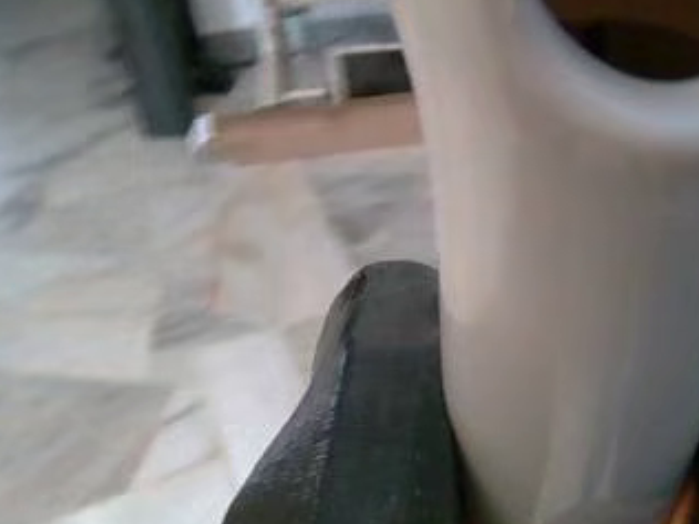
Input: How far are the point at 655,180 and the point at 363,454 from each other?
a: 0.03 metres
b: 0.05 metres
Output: a
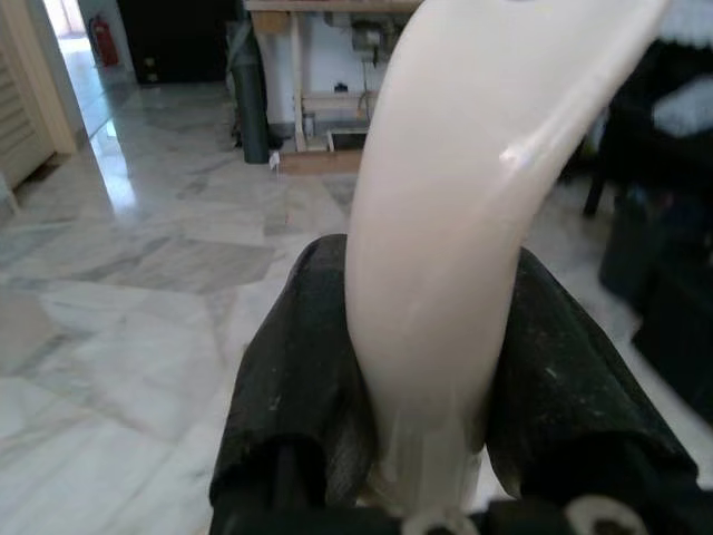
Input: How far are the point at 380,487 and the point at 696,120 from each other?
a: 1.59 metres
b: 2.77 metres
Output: a
